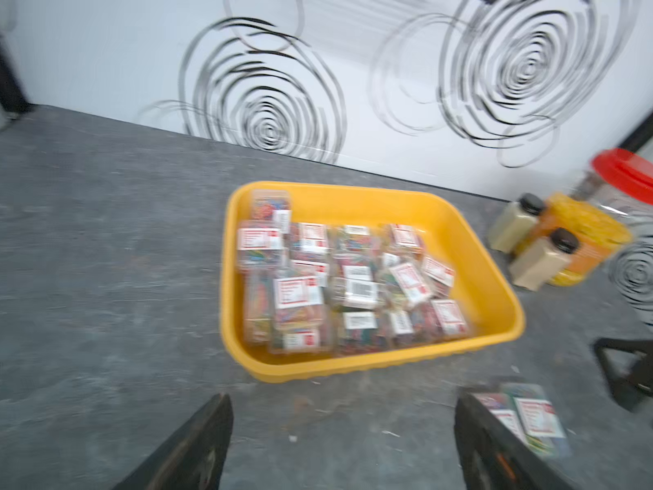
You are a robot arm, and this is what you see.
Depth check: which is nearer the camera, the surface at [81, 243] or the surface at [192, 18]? the surface at [81, 243]
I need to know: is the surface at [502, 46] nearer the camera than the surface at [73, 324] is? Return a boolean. false
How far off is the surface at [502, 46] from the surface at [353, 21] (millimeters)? 268 mm
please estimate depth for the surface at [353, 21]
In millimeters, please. 457 mm
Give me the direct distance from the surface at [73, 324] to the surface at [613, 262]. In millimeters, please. 952 mm
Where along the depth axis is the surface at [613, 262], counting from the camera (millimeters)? 578 mm
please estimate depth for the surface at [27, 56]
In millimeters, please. 502 mm
